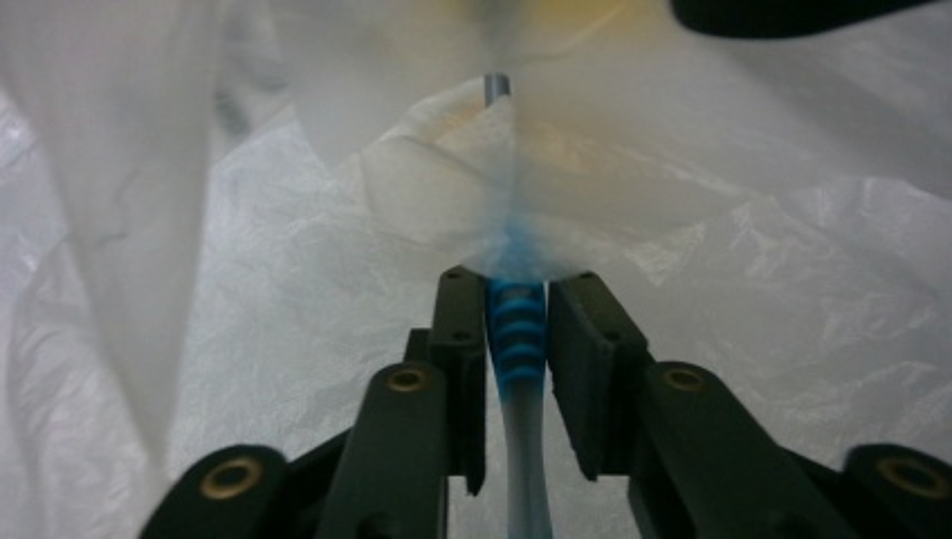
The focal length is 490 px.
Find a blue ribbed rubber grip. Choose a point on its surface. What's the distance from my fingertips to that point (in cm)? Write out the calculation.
Where the fingertips would meet: pixel (517, 302), depth ≈ 11.4 cm
Blue ribbed rubber grip: pixel (513, 297), depth ≈ 9.5 cm
Ahead = object depth - fingertip depth = 9.5 - 11.4 = -1.9 cm
Right of the fingertips ≈ -0.2 cm
Down from the fingertips ≈ -0.2 cm
Distance = √(ahead² + right² + down²) = √((-1.9)² + (-0.2)² + (-0.2)²) = 1.9 cm
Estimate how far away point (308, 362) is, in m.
0.170
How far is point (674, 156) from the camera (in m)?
0.204
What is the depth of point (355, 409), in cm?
16.2
